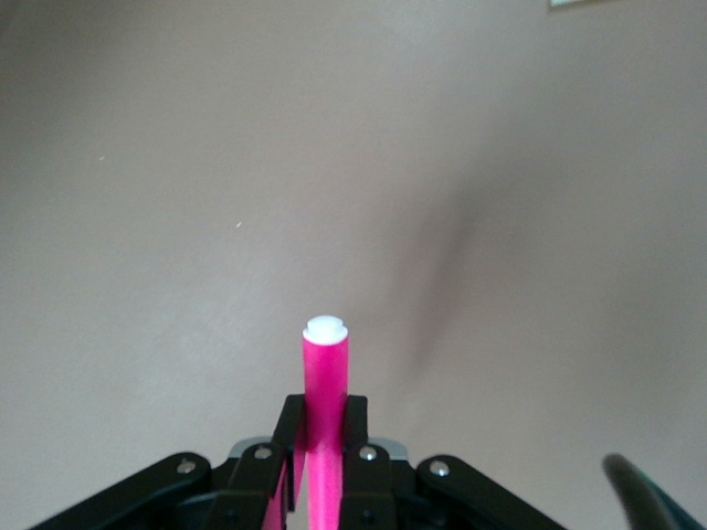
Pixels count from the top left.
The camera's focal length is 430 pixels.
the spot at (240,473)-to-spot at (399,77) depth gap (millimeters) = 270
range to the spot at (130,444) (millimeters) = 386
the spot at (292,269) to the spot at (612,394) dist (millimeters) = 325
